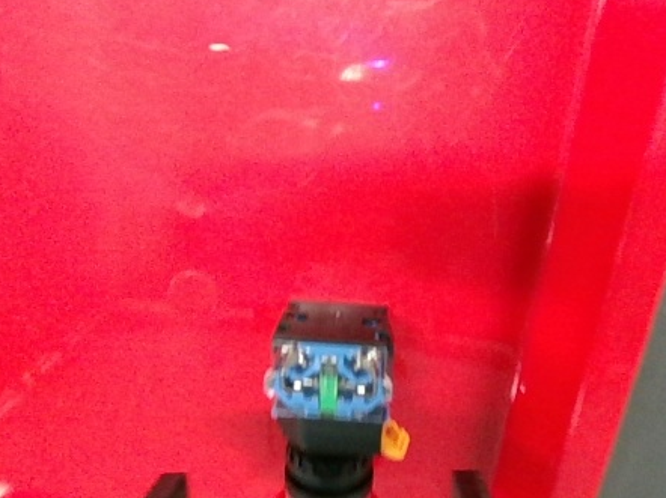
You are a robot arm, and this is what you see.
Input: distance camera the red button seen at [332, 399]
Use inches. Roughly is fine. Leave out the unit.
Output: 6
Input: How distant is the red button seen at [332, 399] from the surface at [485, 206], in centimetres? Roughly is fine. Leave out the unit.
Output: 7
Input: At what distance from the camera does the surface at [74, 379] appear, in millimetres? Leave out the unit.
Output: 207
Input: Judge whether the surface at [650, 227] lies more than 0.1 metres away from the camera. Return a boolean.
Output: true
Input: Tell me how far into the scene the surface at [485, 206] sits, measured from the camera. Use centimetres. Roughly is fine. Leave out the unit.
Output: 17
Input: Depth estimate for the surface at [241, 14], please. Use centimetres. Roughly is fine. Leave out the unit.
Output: 16
